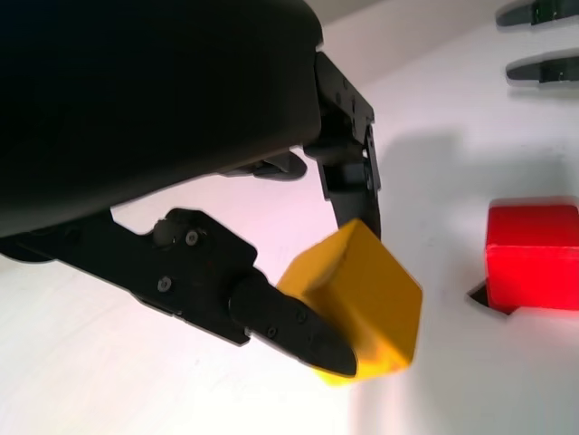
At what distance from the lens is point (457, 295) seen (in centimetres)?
24.5

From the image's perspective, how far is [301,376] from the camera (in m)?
0.25

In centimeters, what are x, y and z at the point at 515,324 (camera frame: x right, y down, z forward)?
(14.2, 6.9, 22.0)

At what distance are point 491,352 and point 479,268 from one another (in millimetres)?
62

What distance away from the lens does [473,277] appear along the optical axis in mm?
251

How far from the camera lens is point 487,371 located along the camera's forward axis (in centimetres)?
20.7

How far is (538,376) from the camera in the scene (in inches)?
7.77

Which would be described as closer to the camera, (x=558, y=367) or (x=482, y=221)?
(x=558, y=367)

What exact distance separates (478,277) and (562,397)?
8.2 centimetres

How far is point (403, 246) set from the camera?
11.53 inches

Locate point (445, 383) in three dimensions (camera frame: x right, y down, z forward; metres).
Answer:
(0.094, 0.101, 0.209)

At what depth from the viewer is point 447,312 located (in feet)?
0.79

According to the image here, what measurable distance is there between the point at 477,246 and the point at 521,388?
0.336ft

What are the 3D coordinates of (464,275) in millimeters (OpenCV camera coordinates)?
(127, 44, 255)

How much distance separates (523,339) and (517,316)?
15mm

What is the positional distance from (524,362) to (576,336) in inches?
1.36

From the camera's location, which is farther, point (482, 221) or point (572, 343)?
point (482, 221)

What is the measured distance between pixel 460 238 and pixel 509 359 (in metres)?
0.10

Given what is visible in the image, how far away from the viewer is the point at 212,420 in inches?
9.60

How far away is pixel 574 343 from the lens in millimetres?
203
